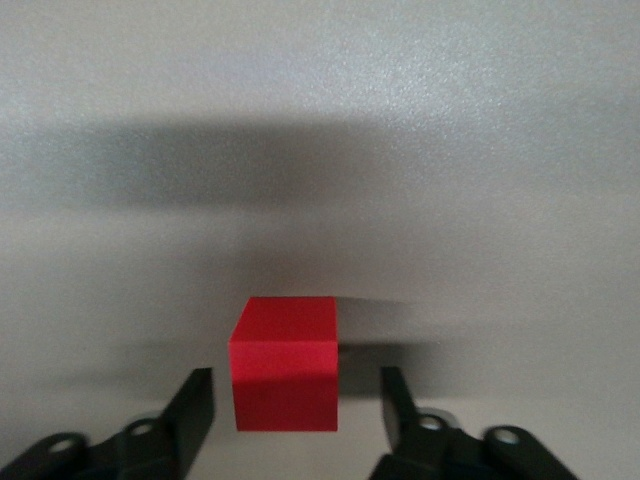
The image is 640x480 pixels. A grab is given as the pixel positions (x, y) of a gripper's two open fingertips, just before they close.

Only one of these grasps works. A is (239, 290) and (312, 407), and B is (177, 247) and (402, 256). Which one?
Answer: A

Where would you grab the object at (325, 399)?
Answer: [[218, 347], [362, 348]]

